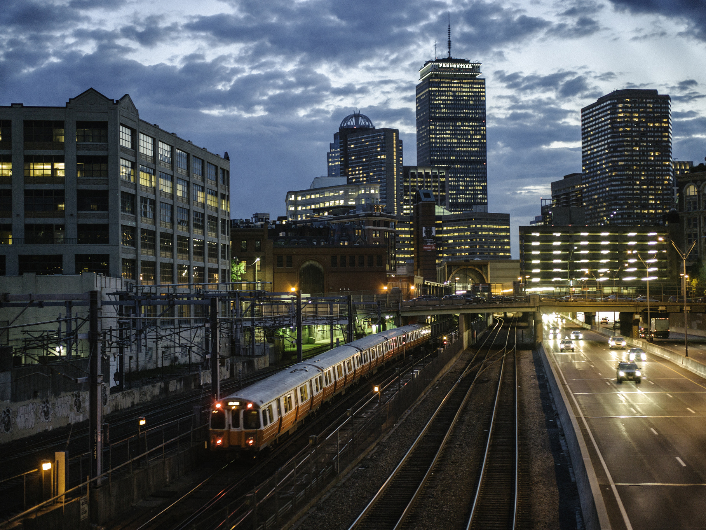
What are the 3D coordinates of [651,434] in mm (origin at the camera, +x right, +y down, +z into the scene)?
(13059, 7427, 28054)

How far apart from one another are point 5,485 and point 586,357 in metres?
54.5

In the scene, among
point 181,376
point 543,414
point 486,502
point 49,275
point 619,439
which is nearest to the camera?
point 486,502

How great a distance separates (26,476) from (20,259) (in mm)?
47125

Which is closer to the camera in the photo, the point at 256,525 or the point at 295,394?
the point at 256,525

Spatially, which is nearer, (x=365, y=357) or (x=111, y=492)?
(x=111, y=492)

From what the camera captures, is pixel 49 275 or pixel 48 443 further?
pixel 49 275

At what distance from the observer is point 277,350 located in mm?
63444

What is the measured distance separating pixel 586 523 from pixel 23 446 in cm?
2298

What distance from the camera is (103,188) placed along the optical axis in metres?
63.4

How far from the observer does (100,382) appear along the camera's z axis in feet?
66.7

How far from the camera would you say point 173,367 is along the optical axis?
186ft

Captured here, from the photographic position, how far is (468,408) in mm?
38272

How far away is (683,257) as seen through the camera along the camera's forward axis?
186ft

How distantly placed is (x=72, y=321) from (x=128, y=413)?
1696 cm

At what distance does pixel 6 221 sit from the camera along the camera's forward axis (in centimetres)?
6196

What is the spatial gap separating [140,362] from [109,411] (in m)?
19.9

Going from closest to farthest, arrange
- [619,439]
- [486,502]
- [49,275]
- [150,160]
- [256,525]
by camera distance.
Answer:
[256,525], [486,502], [619,439], [49,275], [150,160]

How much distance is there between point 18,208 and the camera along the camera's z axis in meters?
62.0

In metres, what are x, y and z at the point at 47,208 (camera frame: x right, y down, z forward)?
(-30.12, -5.55, 62.68)

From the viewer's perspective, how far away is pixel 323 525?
60.0ft

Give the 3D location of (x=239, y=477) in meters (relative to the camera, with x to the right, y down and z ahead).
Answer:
(-4.11, 7.66, 22.98)

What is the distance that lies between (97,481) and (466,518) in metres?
10.9
